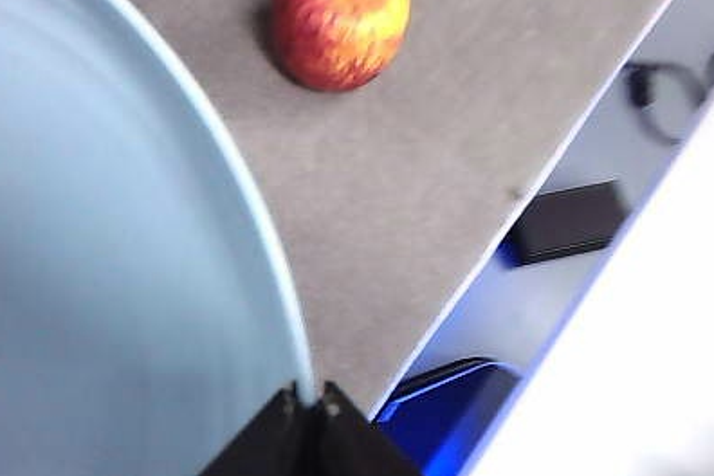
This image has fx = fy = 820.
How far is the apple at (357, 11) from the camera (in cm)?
40.7
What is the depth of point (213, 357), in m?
0.15
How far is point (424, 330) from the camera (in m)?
0.41
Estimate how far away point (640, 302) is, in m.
0.44
